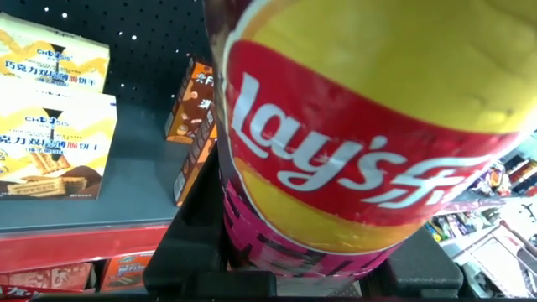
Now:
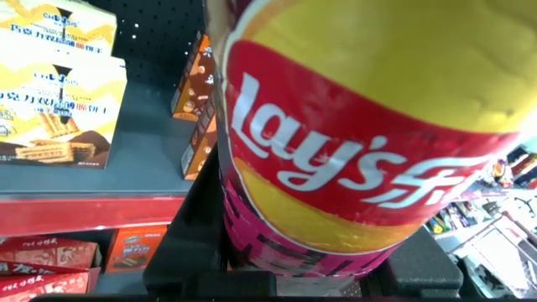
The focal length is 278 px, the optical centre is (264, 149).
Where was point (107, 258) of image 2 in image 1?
[102, 279]
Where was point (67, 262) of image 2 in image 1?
[62, 284]
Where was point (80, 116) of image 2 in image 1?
[72, 153]
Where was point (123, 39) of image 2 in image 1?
[117, 66]
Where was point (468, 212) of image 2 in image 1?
[467, 219]
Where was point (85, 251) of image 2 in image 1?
[79, 272]
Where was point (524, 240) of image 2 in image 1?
[523, 248]
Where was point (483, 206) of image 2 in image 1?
[483, 213]
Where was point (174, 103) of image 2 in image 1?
[168, 126]
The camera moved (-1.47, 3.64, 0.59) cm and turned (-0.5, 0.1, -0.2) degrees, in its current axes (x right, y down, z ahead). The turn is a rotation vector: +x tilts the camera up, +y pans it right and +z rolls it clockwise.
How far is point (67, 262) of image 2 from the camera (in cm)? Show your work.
Match in image 1: (62, 284)
Lens distortion: small
With the camera's turn undone = (62, 284) rotated by (0.5, -0.1, 0.2) degrees = (62, 280)
Parallax in y = 280 - 262 = 18 px
Pixels from centre = 280 - 149 = 131 px
Depth = (focal length × move down - pixels from centre × move ahead) / parallax = (278 × 3.64 - 131 × 0.59) / 18 = (1011.92 - 77.29) / 18 = 934.63 / 18 = 51.9 cm
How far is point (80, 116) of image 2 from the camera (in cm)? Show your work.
Match in image 1: (72, 153)
Lens distortion: small
With the camera's turn undone = (72, 153) rotated by (0.5, -0.1, 0.2) degrees = (71, 150)
Parallax in y = 150 - 116 = 34 px
Pixels from centre = 150 - 149 = 1 px
Depth = (focal length × move down - pixels from centre × move ahead) / parallax = (278 × 3.64 - 1 × 0.59) / 34 = (1011.92 - 0.59) / 34 = 1011.33 / 34 = 29.7 cm
